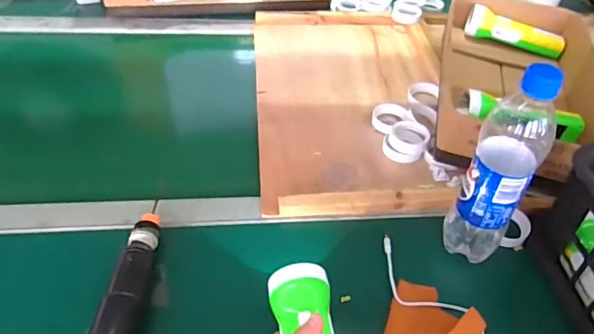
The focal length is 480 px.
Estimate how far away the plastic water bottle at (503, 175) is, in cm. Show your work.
Edges: (554, 64), (452, 254)
True span ≈ 21.1 cm
Span in pixels = √((554 - 452)² + (254 - 64)²) = 216 px
Depth = focal length × true span / span in pixels = 480 × 21.1 / 216 = 46.9 cm
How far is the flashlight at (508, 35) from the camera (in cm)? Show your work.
Edges: (467, 18), (565, 47)
True span ≈ 18.2 cm
Span in pixels = √((565 - 467)² + (47 - 18)²) = 102 px
Depth = focal length × true span / span in pixels = 480 × 18.2 / 102 = 85.6 cm
